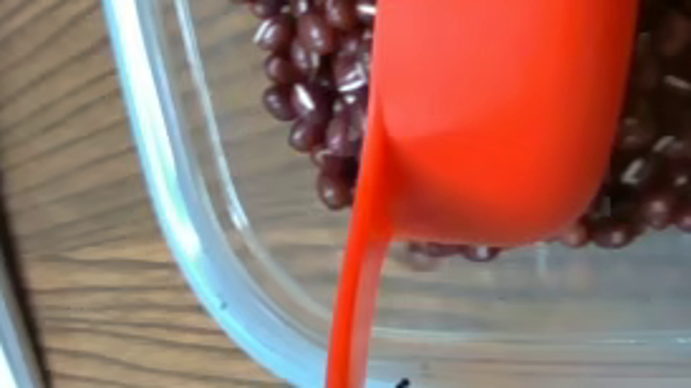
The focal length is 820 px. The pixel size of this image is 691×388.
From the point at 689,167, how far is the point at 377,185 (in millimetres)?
62

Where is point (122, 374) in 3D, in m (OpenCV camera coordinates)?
(-0.076, 0.061, 0.280)

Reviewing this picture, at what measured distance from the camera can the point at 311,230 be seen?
21.6cm

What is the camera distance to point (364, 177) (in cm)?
9.5

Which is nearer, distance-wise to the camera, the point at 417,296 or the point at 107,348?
the point at 417,296

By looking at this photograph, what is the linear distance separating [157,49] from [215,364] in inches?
5.46

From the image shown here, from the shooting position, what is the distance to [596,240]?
0.459 feet

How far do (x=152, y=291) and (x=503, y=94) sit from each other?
0.190 meters

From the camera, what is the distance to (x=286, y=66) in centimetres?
13.9

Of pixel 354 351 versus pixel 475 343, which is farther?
pixel 475 343

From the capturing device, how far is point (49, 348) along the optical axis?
1.008 feet

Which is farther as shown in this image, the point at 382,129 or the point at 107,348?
the point at 107,348

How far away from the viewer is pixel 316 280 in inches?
8.59

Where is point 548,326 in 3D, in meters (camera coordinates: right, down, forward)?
(0.044, 0.029, 0.178)

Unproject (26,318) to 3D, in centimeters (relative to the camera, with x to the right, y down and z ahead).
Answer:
(-12.1, 4.7, 31.2)

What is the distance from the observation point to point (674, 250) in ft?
0.520

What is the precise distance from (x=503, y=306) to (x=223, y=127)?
0.094 m

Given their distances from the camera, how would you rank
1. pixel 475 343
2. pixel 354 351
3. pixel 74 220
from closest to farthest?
1. pixel 354 351
2. pixel 475 343
3. pixel 74 220

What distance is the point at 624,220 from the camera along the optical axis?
13.5 centimetres

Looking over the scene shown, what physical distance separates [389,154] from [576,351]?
98mm

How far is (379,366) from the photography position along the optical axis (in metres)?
0.210

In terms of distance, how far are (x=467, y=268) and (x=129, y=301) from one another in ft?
0.427

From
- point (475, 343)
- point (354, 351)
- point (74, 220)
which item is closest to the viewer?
point (354, 351)
